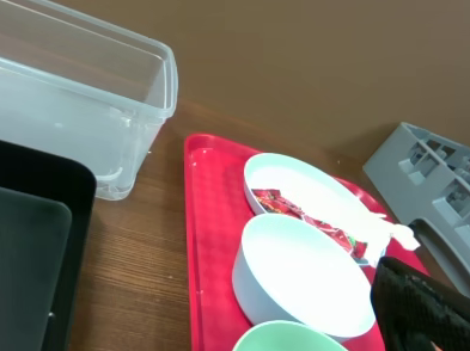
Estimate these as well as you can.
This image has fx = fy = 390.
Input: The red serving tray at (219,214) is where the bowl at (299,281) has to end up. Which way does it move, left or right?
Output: left
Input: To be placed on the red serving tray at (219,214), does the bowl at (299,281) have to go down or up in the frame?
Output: up
